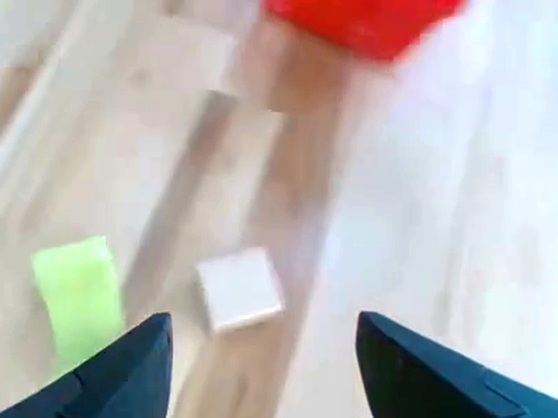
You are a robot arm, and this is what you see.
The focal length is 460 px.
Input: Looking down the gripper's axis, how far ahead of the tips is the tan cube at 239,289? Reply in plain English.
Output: Ignoring sideways offset, the tan cube at 239,289 is ahead of the fingertips along the gripper's pointing direction by 0.079 m.
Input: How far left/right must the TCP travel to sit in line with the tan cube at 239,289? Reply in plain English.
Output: Taken left-right from the claw, the tan cube at 239,289 is located 0.005 m left.
